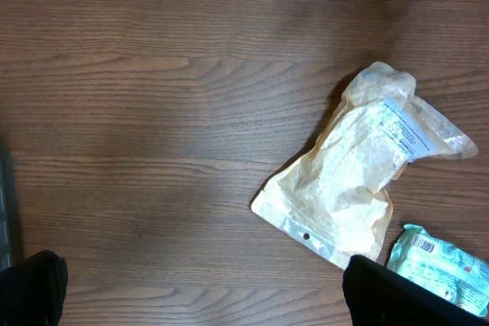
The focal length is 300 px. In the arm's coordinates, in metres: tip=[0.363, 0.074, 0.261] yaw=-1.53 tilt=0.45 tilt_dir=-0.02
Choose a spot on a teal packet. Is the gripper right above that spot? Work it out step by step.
Teal packet: at (429, 262)
Going straight down, the gripper lands at: (195, 189)
Error right in the picture ≈ 0.281 m
Error up in the picture ≈ -0.084 m
Picture right, in the arm's axes = (cos(yaw), sin(yaw)) = (cos(-1.53), sin(-1.53)) = (0.041, -0.999)
Picture up, in the arm's axes = (-sin(yaw), cos(yaw)) = (0.999, 0.041)
Move = error right * picture right + error up * picture up = 0.281 * (0.041, -0.999) + (-0.084) * (0.999, 0.041) = (-0.072, -0.284) m
Target = tip + move = (0.363, 0.074) + (-0.072, -0.284) = (0.291, -0.210) m
Distance to move = sqrt((-0.072)^2 + (-0.284)^2) = 0.293 m
Lined up (within 0.02 m)? 0.293 >= 0.02, so no
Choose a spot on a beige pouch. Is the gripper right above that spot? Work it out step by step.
Beige pouch: at (322, 200)
Going straight down, the gripper lands at: (195, 189)
Error right in the picture ≈ 0.144 m
Error up in the picture ≈ -0.008 m
Picture right, in the arm's axes = (cos(yaw), sin(yaw)) = (cos(-1.53), sin(-1.53)) = (0.041, -0.999)
Picture up, in the arm's axes = (-sin(yaw), cos(yaw)) = (0.999, 0.041)
Move = error right * picture right + error up * picture up = 0.144 * (0.041, -0.999) + (-0.008) * (0.999, 0.041) = (-0.002, -0.144) m
Target = tip + move = (0.363, 0.074) + (-0.002, -0.144) = (0.361, -0.070) m
Distance to move = sqrt((-0.002)^2 + (-0.144)^2) = 0.144 m
Lined up (within 0.02 m)? 0.144 >= 0.02, so no
